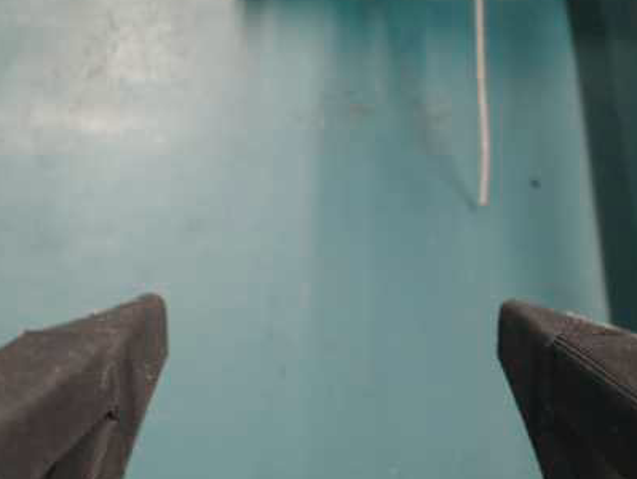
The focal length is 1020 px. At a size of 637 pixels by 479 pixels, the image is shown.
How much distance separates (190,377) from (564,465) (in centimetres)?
17.5

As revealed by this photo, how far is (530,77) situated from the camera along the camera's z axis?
387 mm

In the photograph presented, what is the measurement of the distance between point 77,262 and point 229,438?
0.08m

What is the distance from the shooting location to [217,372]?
0.30 metres

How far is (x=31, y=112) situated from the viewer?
36.5 cm

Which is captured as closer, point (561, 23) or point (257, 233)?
point (257, 233)

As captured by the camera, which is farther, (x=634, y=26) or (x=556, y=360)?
(x=634, y=26)

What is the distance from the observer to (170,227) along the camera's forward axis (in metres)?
0.33

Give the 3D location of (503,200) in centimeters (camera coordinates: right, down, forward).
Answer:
(6.3, -1.3, 34.9)

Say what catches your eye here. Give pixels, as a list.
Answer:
- wire (482, 59)

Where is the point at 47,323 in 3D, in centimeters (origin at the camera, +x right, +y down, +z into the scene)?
(-8.3, 2.6, 30.8)

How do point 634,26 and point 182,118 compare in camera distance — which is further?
point 634,26

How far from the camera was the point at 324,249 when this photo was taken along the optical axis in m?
0.33

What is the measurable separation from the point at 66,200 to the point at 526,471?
172mm

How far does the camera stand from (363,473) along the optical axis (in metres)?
0.28

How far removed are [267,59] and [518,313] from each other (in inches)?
9.80

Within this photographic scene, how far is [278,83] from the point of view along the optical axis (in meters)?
0.38

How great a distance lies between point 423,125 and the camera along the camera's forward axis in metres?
0.37
